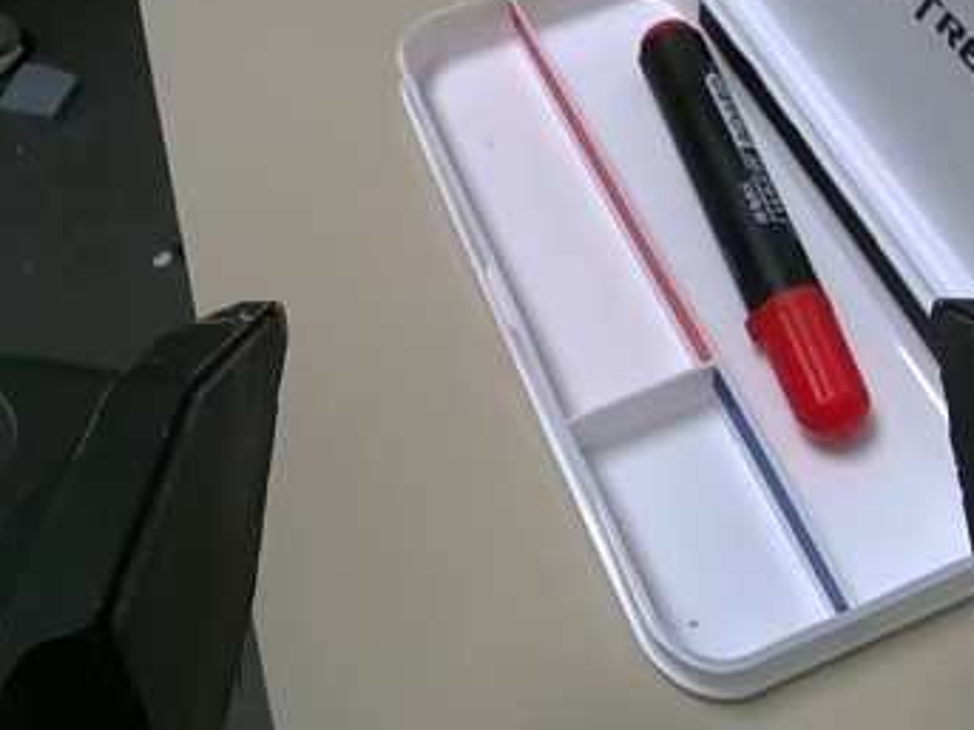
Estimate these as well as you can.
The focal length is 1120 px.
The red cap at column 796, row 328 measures 1.6 centimeters across.
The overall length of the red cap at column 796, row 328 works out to 3.4 centimeters.
